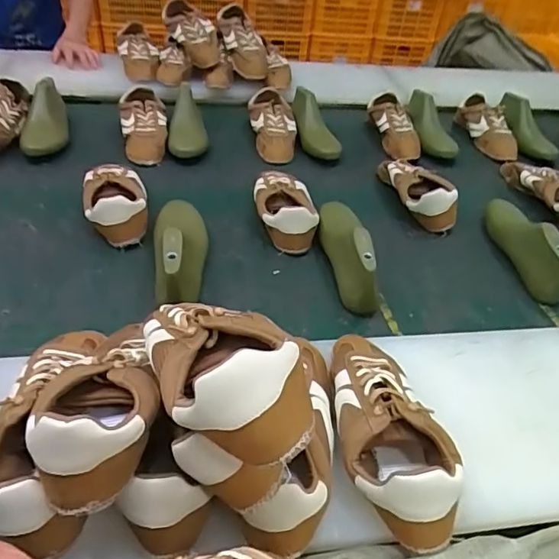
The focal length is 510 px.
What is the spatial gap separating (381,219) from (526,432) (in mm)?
490

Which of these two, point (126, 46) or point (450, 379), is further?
point (126, 46)

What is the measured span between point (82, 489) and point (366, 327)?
47.1cm

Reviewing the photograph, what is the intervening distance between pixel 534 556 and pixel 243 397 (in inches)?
13.47

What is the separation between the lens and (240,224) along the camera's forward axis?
0.94 meters

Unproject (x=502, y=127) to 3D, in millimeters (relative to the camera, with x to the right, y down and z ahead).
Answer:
(549, -376, 1253)

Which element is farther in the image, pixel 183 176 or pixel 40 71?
pixel 40 71

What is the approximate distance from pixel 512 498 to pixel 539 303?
387mm

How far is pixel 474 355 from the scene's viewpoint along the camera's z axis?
25.75 inches

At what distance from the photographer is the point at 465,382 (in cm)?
62.6

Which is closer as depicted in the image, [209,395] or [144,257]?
[209,395]

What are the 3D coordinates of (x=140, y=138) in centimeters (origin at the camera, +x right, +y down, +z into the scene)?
(-27.7, -28.0, 101.1)

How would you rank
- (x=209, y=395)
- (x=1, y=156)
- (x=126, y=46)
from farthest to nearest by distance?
1. (x=126, y=46)
2. (x=1, y=156)
3. (x=209, y=395)

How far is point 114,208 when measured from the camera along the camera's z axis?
2.581 feet

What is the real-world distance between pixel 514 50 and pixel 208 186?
1.61m

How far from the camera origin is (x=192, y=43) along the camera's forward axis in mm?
1206

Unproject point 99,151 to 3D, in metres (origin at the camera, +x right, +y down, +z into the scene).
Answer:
(-0.386, -0.274, 1.089)

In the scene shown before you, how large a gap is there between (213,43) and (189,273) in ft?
2.29

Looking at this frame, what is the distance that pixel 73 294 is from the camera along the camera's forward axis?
73.2 centimetres

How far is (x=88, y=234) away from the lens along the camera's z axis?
85.4 cm

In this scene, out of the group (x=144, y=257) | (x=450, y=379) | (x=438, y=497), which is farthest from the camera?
(x=144, y=257)

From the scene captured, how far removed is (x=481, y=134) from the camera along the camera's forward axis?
1.26 meters

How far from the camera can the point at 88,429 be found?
36.4 cm
